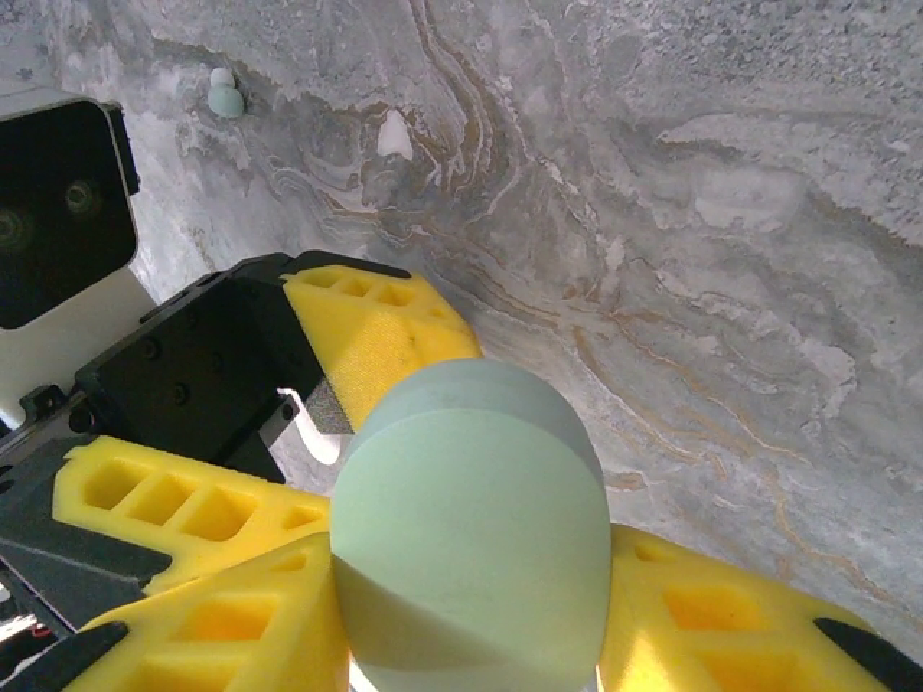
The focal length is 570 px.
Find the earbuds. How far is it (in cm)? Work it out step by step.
Position in the image: (225, 101)
Opposite edges: (226, 68), (226, 116)
Size in pixels = 116 - 68 = 48 px
Real size ~ 2.6 cm
Depth = focal length * real size / size in pixels = 570 * 2.6 / 48 = 30.9 cm
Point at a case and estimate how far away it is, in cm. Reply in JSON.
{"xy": [469, 535], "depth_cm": 7.4}
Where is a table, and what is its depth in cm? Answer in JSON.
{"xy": [721, 216], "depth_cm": 14.0}
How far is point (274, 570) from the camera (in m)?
0.077
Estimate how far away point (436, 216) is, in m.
0.211
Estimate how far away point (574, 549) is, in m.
0.074
